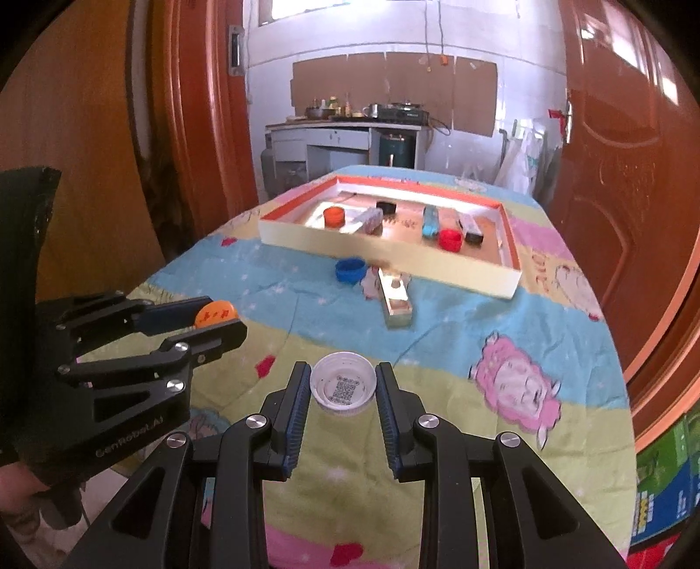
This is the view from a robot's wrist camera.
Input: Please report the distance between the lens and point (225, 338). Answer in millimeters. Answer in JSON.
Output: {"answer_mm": 140}
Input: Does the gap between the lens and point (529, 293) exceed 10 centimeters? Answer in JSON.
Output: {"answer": true}
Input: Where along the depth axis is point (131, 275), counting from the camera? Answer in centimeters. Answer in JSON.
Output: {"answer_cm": 27.1}
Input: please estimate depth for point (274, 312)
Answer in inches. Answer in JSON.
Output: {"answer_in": 9.0}
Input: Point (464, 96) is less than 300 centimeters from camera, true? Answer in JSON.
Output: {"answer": true}
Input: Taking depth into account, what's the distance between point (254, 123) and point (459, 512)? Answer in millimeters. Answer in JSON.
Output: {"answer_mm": 3140}
